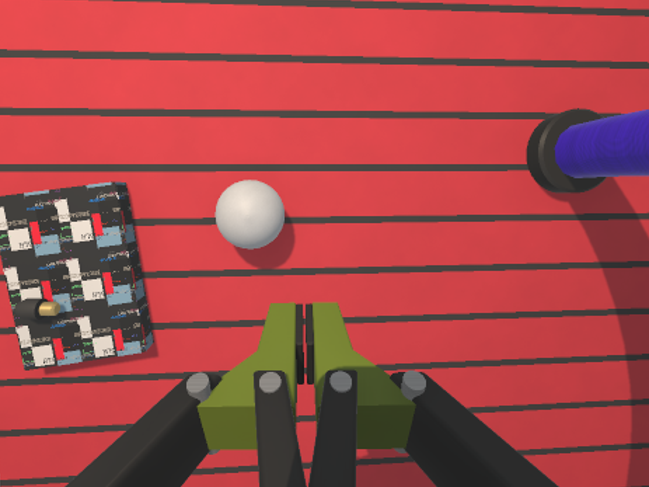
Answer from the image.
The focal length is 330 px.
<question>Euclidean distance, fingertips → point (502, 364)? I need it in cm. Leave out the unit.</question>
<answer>39.6</answer>
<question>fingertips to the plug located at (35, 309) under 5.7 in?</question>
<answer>no</answer>
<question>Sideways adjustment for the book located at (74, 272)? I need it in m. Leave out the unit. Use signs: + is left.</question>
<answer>0.222</answer>
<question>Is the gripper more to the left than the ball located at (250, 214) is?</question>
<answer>no</answer>
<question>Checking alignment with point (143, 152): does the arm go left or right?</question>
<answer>left</answer>
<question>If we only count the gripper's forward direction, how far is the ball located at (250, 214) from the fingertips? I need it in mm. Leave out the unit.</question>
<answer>183</answer>
